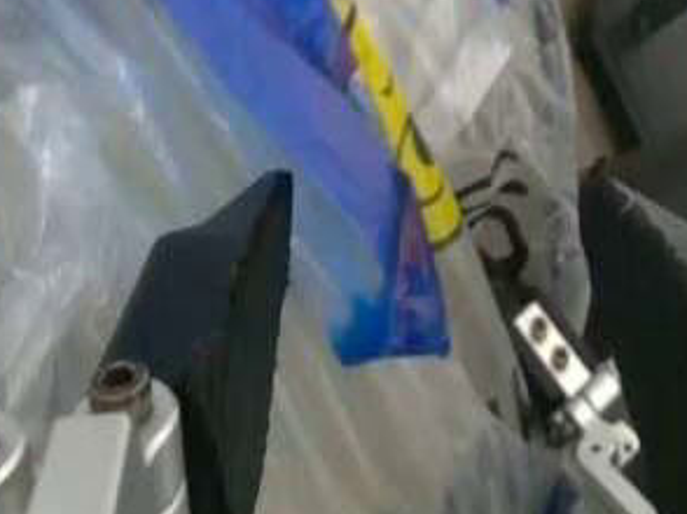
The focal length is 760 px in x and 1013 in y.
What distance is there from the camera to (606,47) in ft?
3.355

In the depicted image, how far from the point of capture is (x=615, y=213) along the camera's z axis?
127 millimetres

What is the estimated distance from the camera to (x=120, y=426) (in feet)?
0.268

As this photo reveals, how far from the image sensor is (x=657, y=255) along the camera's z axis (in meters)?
0.113
